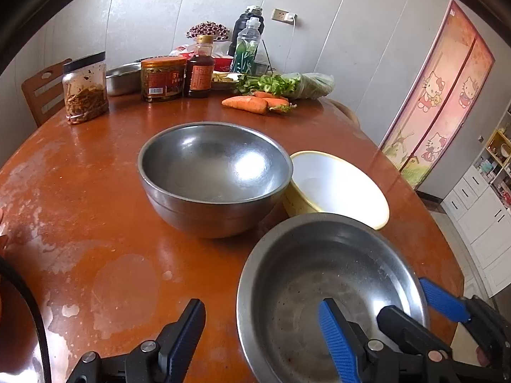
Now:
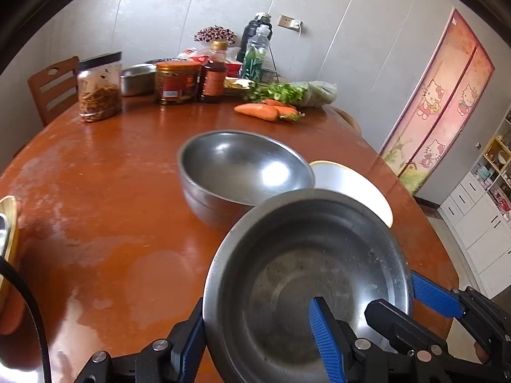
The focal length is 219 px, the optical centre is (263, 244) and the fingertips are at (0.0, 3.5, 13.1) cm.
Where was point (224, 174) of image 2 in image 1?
[194, 169]
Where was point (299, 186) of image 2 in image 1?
[277, 179]
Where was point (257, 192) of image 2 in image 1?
[232, 187]
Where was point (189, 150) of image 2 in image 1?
[154, 147]
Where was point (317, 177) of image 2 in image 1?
[296, 166]
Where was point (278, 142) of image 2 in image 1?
[255, 132]
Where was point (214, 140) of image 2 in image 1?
[183, 133]
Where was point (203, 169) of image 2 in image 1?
[170, 166]
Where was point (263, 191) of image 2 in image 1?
[239, 187]
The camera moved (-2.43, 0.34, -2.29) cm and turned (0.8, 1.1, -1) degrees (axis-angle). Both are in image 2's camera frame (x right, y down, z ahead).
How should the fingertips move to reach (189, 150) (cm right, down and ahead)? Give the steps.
Same point in image 1: (154, 147)
Lens distortion: too large to triangulate
Depth ≈ 17.2 cm
Right of the camera ≈ -6.5 cm
Down from the camera ≈ -8.3 cm
Offset = (right, down, depth) − fingertips = (-6.5, -8.3, 17.2) − (0.0, 3.5, 13.1) = (-6.5, -11.8, 4.1) cm
Is that point where the fingertips would close? no
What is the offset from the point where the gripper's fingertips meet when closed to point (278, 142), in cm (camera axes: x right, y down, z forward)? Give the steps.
Same point in image 1: (255, 132)
Lens distortion: too large to triangulate
Depth ≈ 21.0 cm
Right of the camera ≈ 1.5 cm
Down from the camera ≈ -10.6 cm
Offset = (right, down, depth) − fingertips = (1.5, -10.6, 21.0) − (0.0, 3.5, 13.1) = (1.5, -14.1, 7.9) cm
Is that point where the fingertips would close? no
